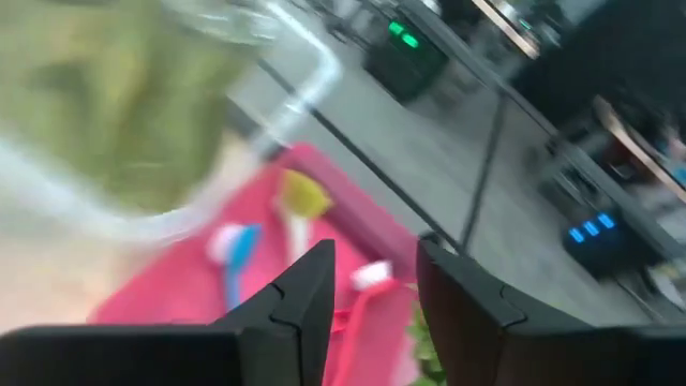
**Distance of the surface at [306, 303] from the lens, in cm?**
7

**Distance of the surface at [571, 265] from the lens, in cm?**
269

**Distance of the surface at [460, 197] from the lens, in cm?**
242

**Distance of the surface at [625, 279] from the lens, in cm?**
298

